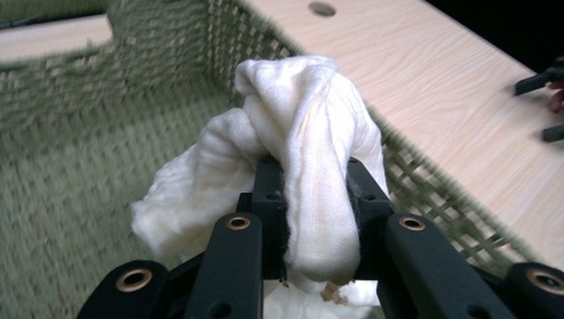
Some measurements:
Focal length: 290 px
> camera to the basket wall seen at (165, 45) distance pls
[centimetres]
28.8
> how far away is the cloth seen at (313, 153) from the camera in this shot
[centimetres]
8.6
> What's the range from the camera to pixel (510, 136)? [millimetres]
390
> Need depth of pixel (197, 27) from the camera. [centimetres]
29.2
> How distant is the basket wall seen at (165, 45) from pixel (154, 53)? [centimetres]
1.3
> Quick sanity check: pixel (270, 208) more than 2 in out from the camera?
yep
